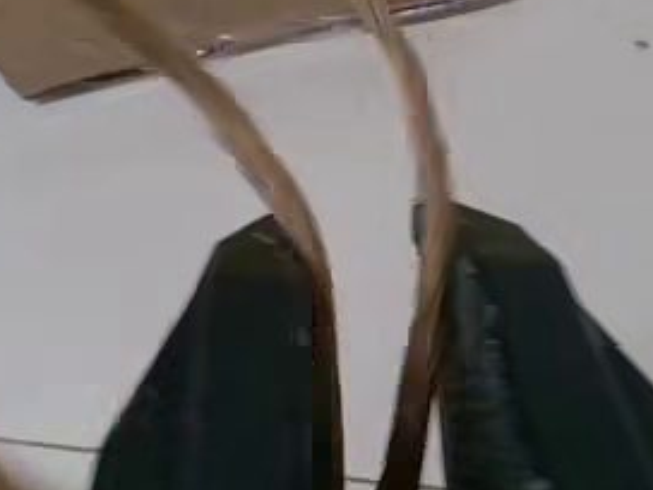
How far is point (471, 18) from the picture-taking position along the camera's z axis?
32.5cm

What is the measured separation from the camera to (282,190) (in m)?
0.097

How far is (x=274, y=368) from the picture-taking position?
7.2cm

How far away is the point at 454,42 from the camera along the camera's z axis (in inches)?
12.62

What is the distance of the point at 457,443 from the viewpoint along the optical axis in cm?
7.9
